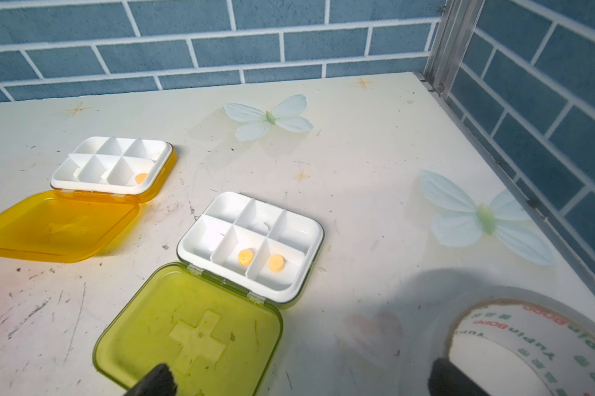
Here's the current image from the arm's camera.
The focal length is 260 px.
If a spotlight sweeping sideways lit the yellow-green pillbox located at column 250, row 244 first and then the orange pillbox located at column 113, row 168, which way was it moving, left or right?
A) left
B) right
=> A
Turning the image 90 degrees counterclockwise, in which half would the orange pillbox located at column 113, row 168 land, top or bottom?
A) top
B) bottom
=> B
